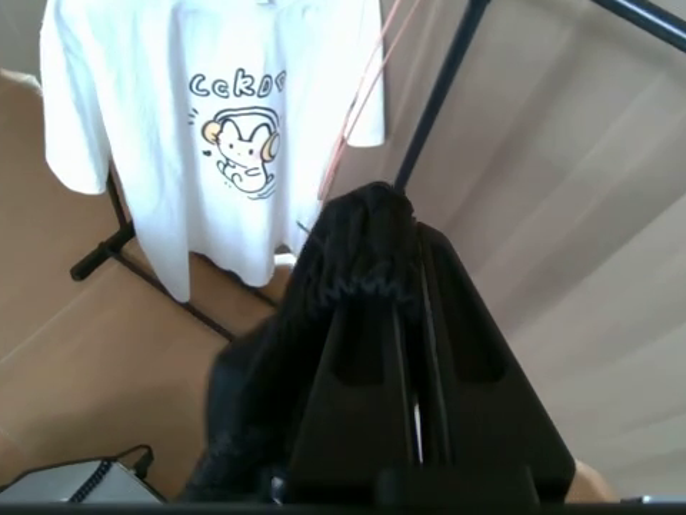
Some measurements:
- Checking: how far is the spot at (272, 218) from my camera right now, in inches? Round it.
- 39 in.
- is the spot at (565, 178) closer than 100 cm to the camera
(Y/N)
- Y.
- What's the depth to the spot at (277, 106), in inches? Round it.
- 31 in.
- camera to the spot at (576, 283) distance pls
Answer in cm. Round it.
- 89 cm.
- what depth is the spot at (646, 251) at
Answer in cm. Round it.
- 76 cm.
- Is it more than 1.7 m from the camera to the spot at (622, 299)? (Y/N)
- N.
